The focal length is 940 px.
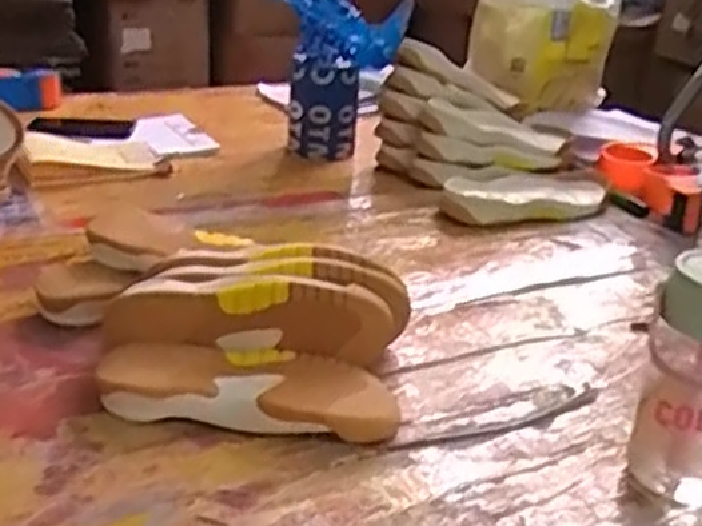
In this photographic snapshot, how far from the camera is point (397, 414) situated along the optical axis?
2.608ft

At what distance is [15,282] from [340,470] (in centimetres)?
46.0

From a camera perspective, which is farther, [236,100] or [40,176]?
[236,100]

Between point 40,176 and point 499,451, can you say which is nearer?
point 499,451

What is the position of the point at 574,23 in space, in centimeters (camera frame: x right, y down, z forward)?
(38.0, -40.8, 161.7)

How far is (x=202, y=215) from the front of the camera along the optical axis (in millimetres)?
1212

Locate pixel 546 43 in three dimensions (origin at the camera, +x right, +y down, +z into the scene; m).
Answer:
(0.339, -0.381, 1.647)

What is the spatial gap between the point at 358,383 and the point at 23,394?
11.23 inches

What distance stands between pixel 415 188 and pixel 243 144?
335mm

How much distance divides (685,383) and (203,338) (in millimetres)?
395

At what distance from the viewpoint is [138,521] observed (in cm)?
66.2

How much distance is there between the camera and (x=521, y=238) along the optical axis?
1.22 metres

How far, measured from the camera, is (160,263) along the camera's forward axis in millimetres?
888

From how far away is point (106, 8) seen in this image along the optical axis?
2661 mm

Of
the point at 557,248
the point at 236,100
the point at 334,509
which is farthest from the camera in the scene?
the point at 236,100

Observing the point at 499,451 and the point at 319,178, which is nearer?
the point at 499,451

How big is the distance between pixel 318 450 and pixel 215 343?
0.14 meters

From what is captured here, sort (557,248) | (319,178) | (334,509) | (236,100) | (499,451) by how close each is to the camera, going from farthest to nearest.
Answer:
1. (236,100)
2. (319,178)
3. (557,248)
4. (499,451)
5. (334,509)

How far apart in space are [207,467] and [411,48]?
87.4 centimetres

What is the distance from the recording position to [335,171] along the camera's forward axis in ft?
4.63

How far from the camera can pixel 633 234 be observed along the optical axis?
50.24 inches

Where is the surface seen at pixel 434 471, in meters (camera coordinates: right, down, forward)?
(0.065, 0.165, 0.748)

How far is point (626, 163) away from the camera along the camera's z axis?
1.41 m
